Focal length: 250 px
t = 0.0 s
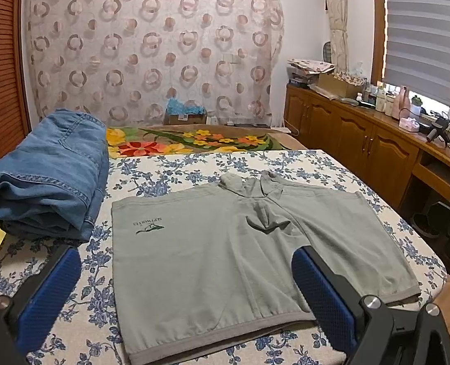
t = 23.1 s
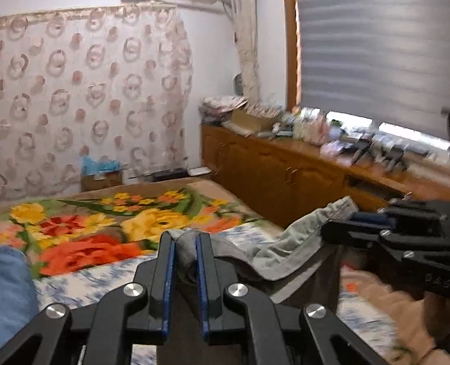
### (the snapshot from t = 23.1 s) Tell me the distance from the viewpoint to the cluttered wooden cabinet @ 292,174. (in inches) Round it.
Around 64 inches

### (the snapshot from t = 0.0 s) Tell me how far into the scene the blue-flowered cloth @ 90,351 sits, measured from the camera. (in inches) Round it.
Around 7 inches

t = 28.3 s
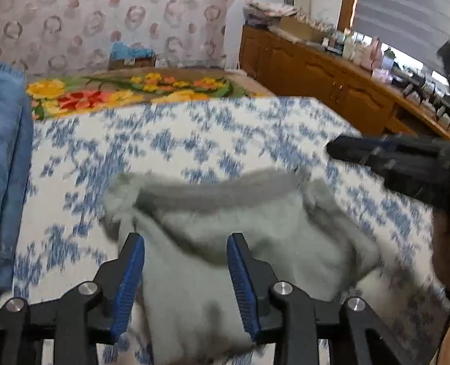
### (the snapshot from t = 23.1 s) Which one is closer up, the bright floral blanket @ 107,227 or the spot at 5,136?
The bright floral blanket @ 107,227

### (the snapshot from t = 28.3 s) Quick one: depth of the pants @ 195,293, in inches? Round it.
Around 6 inches

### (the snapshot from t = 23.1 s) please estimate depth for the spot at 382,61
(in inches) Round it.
Around 52 inches

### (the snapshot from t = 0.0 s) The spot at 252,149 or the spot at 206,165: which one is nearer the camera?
The spot at 206,165

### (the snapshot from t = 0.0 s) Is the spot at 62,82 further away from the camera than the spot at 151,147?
Yes

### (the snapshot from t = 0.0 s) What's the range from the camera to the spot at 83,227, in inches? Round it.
Around 12 inches

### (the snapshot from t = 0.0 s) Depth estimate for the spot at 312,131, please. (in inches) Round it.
Around 80 inches

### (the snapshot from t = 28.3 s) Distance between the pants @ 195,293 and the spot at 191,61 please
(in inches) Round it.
Around 83 inches

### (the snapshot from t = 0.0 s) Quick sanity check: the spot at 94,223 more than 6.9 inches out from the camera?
Yes

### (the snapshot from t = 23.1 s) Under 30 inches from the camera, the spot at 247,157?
No

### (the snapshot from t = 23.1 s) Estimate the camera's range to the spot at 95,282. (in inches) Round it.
Around 16 inches

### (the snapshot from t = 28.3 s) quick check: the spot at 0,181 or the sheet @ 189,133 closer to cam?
The spot at 0,181

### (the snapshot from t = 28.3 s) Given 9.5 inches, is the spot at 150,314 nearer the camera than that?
Yes

